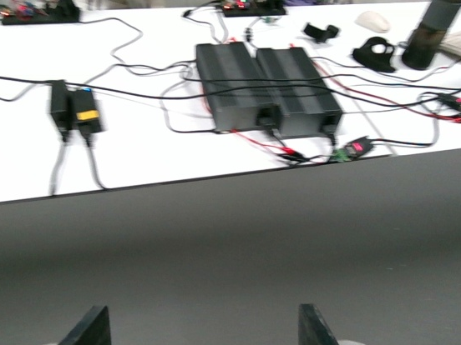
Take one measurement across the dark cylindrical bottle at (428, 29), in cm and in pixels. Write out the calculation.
Physical span ≈ 6.2 cm
Endpoints: (419, 24), (443, 37)
Apparent span = √((443 - 419)² + (37 - 24)²) = 27 px
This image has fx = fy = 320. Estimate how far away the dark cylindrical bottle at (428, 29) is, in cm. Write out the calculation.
Distance from the camera = focal length × physical span / apparent span = 320 × 6.2 / 27 = 73.5 cm
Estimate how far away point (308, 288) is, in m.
0.429
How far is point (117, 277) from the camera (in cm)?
42.5
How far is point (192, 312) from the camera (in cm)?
40.2
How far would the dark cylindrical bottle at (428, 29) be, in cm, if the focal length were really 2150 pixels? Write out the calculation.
Distance from the camera = focal length × physical span / apparent span = 2150 × 6.2 / 27 = 493.7 cm
